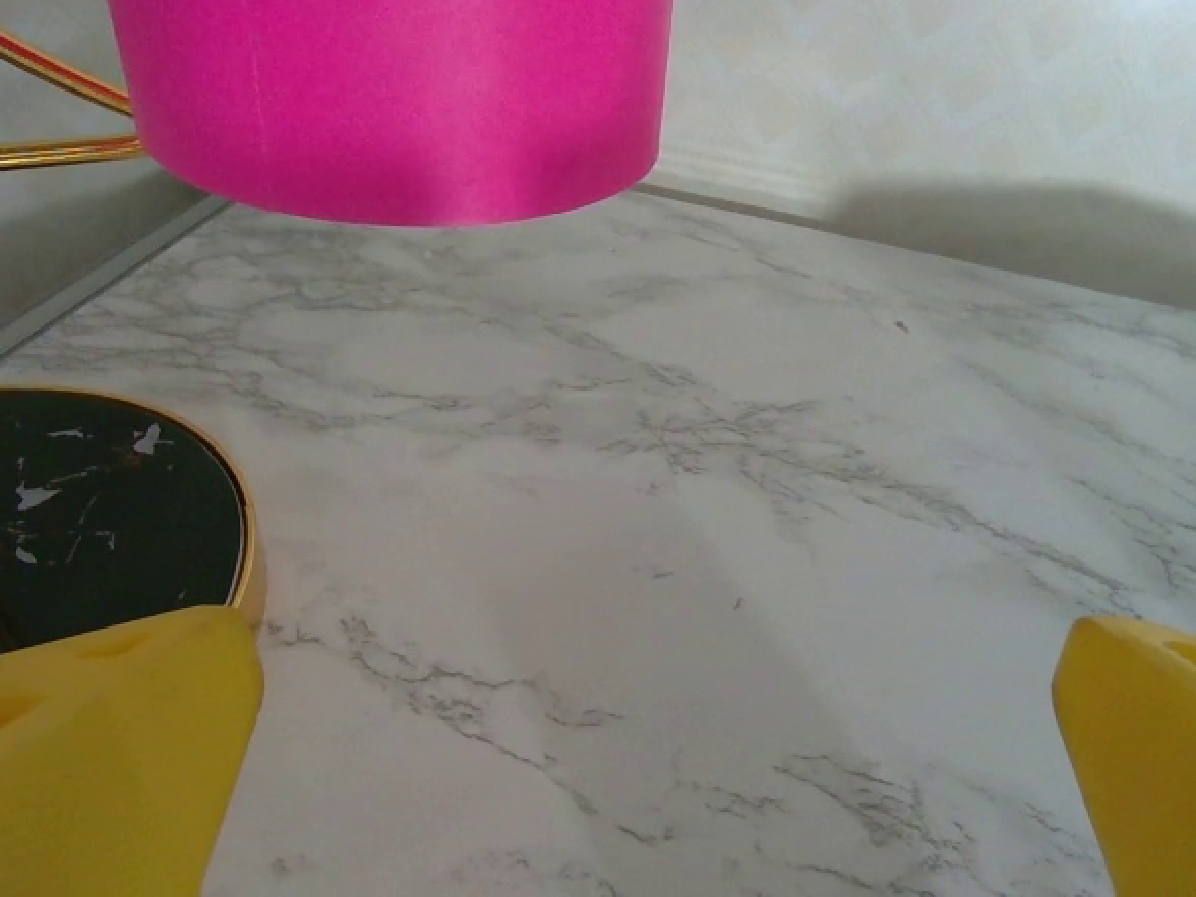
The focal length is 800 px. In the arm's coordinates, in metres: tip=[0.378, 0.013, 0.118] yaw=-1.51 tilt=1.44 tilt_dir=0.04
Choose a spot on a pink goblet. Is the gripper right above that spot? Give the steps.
Pink goblet: at (389, 64)
Going straight down, the gripper lands: below the image
Error right in the image ≈ -0.041 m
Error up in the image ≈ 0.041 m
Image right, in the arm's axes = (cos(yaw), sin(yaw)) = (cos(-1.51), sin(-1.51)) = (0.061, -0.998)
Image up, in the arm's axes = (-sin(yaw), cos(yaw)) = (0.998, 0.061)
Move = error right * image right + error up * image up = -0.041 * (0.061, -0.998) + 0.041 * (0.998, 0.061) = (0.038, 0.043) m
New position = tip + move = (0.378, 0.013) + (0.038, 0.043) = (0.416, 0.056) m
Length of the move = sqrt(0.038^2 + 0.043^2) = 0.057 m
Lined up (within 0.02 m)? 0.057 >= 0.02, so no
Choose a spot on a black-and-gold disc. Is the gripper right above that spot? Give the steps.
Black-and-gold disc: at (102, 511)
Going straight down, the gripper lands: below the image
Error right in the image ≈ -0.134 m
Error up in the image ≈ 0.086 m
Image right, in the arm's axes = (cos(yaw), sin(yaw)) = (cos(-1.51), sin(-1.51)) = (0.061, -0.998)
Image up, in the arm's axes = (-sin(yaw), cos(yaw)) = (0.998, 0.061)
Move = error right * image right + error up * image up = -0.134 * (0.061, -0.998) + 0.086 * (0.998, 0.061) = (0.078, 0.139) m
New position = tip + move = (0.378, 0.013) + (0.078, 0.139) = (0.456, 0.152) m
Length of the move = sqrt(0.078^2 + 0.139^2) = 0.159 m
Lined up (within 0.02 m)? 0.159 >= 0.02, so no
